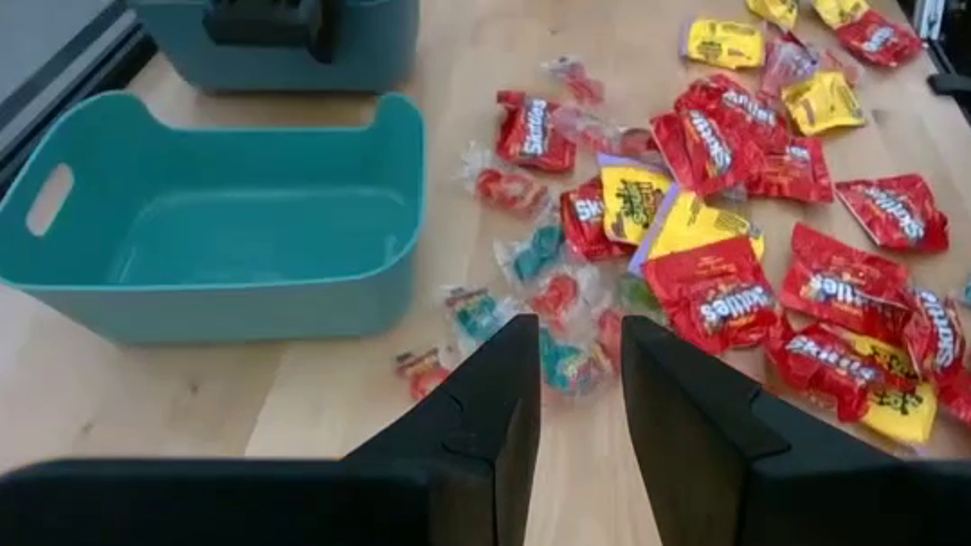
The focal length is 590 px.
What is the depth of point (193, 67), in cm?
42.9
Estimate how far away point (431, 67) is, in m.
0.514
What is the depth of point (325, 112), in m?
0.466
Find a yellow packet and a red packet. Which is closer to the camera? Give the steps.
Yellow packet: at (818, 100), depth ≈ 50.0 cm
Red packet: at (890, 204), depth ≈ 43.1 cm
Comparison: 43.1 < 50.0
Closer to the camera: red packet
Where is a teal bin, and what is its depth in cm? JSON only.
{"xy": [231, 233], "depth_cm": 38.0}
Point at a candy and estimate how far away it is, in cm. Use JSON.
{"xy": [843, 285], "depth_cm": 37.8}
